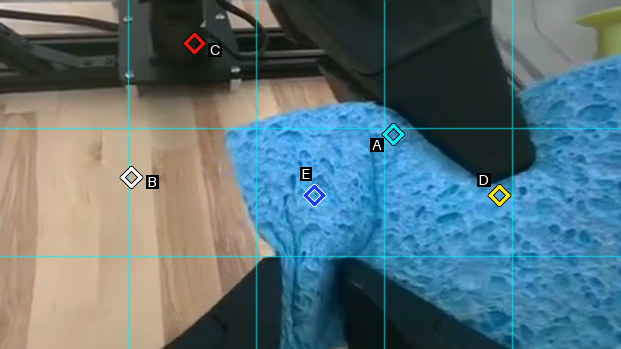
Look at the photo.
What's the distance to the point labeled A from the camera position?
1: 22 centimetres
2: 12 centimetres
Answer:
2: 12 centimetres
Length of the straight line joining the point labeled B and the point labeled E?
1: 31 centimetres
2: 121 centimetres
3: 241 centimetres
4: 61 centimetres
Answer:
1: 31 centimetres
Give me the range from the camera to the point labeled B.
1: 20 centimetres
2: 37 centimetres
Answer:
2: 37 centimetres
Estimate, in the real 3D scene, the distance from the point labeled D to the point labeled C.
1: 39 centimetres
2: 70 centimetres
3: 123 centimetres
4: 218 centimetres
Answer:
1: 39 centimetres
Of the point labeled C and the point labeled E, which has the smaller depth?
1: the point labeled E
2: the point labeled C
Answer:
1: the point labeled E
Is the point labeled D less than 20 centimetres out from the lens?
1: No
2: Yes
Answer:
2: Yes
